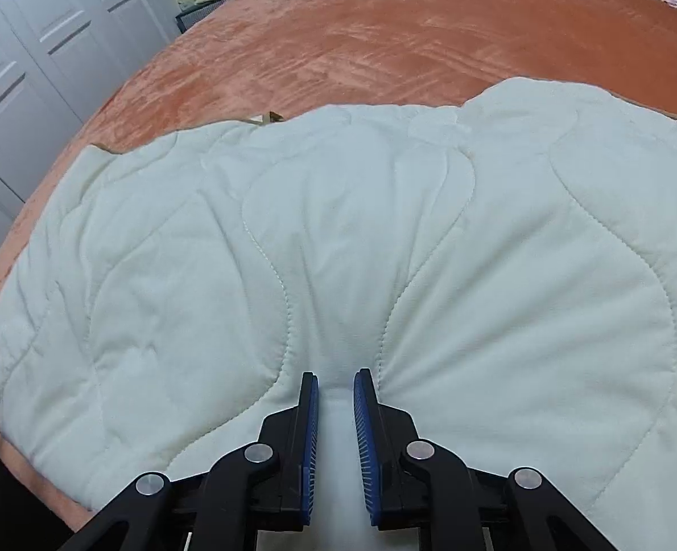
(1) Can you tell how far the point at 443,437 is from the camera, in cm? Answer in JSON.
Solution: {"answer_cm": 9.6}
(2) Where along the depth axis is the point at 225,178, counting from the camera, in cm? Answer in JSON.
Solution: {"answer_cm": 16.9}
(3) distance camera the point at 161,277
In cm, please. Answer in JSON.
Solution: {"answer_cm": 14.4}
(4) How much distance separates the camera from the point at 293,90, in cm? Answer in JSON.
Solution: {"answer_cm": 32.4}
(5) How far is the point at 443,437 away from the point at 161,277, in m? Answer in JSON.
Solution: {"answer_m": 0.130}
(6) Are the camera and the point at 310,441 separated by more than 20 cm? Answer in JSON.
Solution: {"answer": false}
